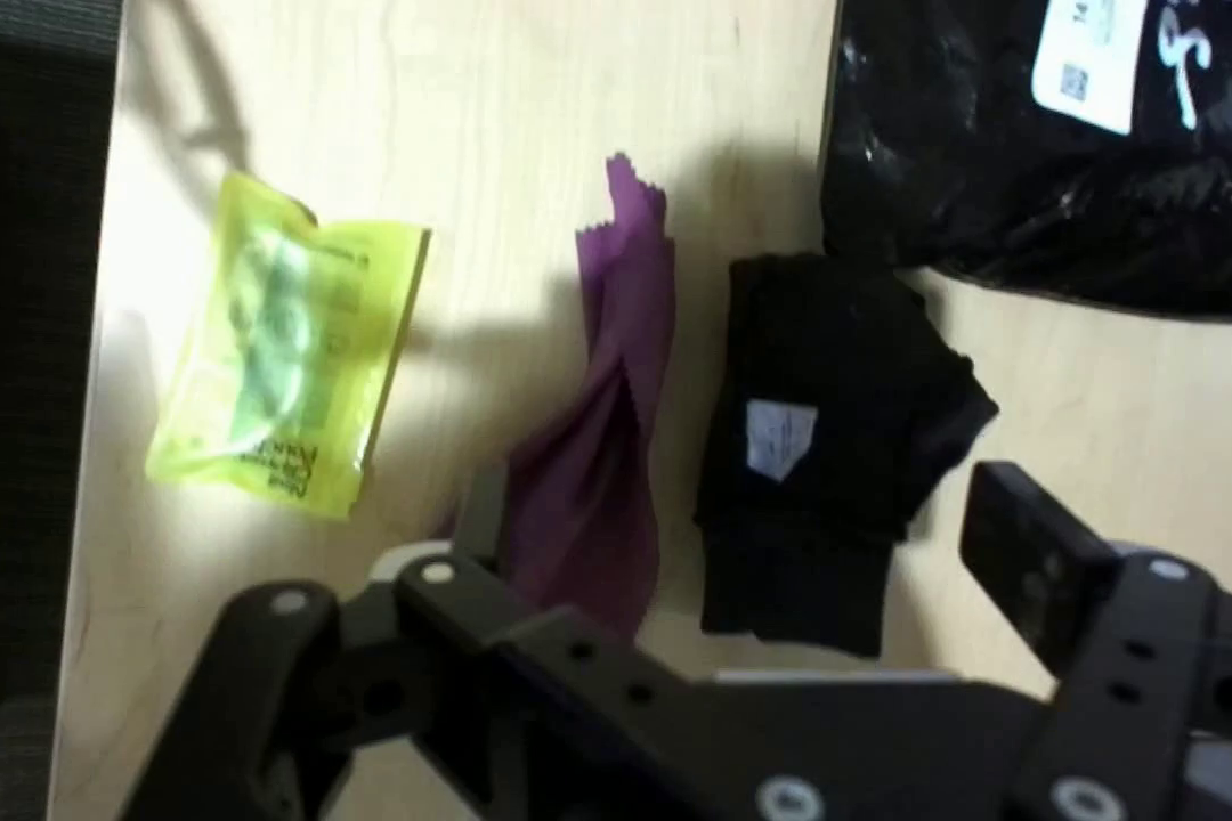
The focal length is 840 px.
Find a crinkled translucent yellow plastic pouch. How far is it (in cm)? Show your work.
Position in the image: (292, 366)
Opposite edges: (250, 493), (323, 223)
Size in pixels = sqrt((323 - 250)^2 + (493 - 223)^2) = 280 px
Physical size ≈ 9.1 cm
Distance from the camera = focal length * physical size / size in pixels = 840 * 9.1 / 280 = 27.3 cm
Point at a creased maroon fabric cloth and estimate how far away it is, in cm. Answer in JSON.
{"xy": [590, 490], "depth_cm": 29.4}
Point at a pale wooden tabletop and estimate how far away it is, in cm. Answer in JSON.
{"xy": [491, 103], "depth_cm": 28.5}
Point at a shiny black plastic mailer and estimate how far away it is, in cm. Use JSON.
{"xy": [1051, 216], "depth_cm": 30.8}
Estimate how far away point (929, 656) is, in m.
0.353
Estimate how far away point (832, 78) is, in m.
0.310
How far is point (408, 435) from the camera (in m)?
0.285
